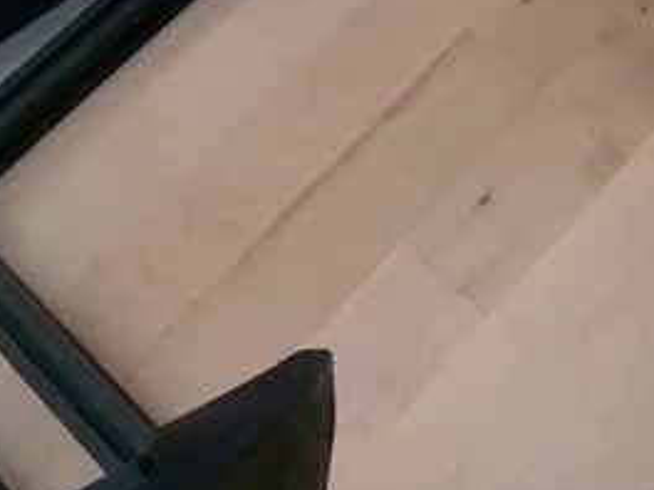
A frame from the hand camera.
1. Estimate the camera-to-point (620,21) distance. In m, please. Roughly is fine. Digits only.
0.33
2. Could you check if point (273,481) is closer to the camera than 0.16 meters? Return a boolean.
true
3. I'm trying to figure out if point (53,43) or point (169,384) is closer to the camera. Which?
point (169,384)
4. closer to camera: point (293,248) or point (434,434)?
point (434,434)
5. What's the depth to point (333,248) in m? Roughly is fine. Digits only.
0.33
